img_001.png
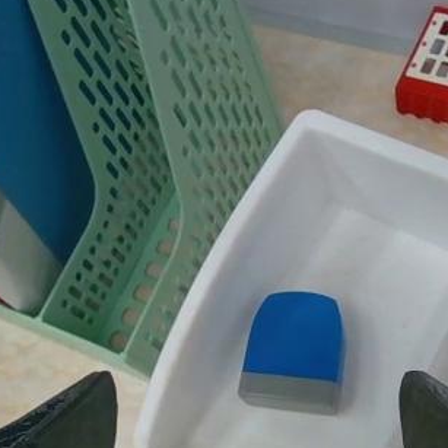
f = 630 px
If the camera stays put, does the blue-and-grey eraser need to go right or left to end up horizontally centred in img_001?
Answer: Left
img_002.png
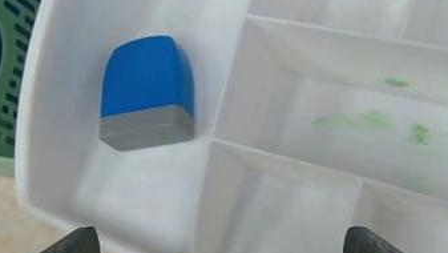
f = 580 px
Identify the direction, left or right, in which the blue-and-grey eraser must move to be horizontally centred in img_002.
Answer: Right
